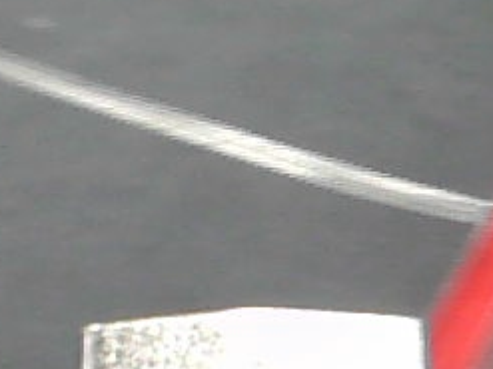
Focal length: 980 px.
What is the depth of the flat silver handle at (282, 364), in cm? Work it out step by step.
True span ≈ 4.4 cm
Edges: (82, 364), (426, 364)
Span in the image = 426 - 82 = 344 px
Distance = focal length · true span / span in the image = 980 · 4.4 / 344 = 12.5 cm
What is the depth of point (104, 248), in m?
0.623
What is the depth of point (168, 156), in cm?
69.3
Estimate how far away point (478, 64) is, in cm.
76.0
